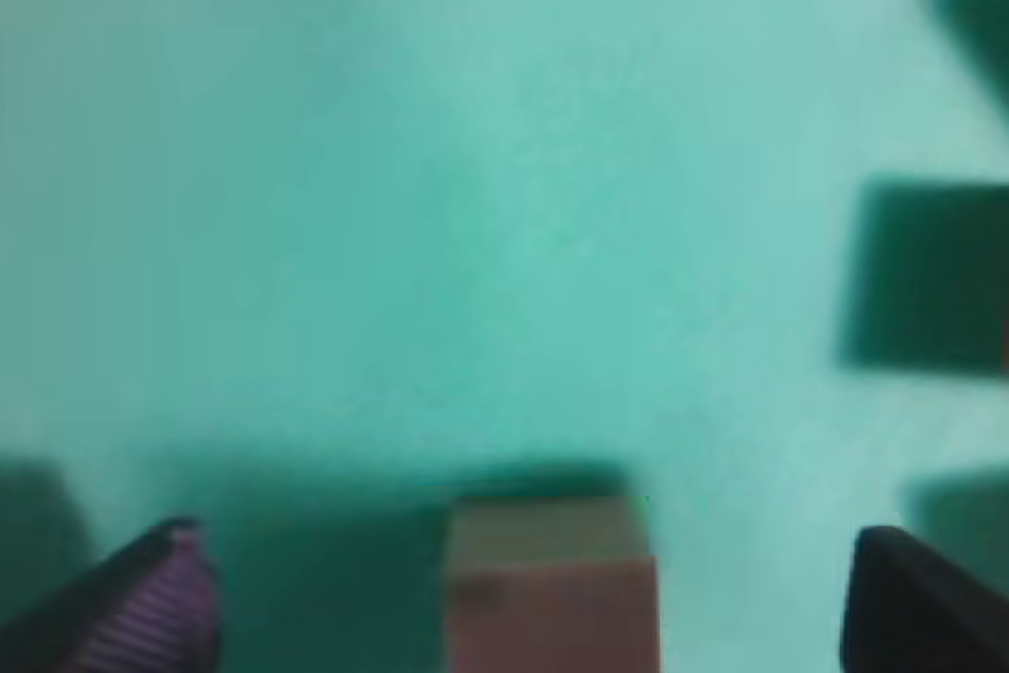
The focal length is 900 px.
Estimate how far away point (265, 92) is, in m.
0.138
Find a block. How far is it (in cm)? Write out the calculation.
Position in the image: (554, 648)
Edge pixels: (446, 636), (657, 627)
Size in the image = √((657 − 446)² + (636 − 627)²) = 211 px
Real size ≈ 2.8 cm
Depth = focal length × real size / size in the image = 900 × 2.8 / 211 = 11.9 cm
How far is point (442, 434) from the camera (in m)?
0.147
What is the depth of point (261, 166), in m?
0.140
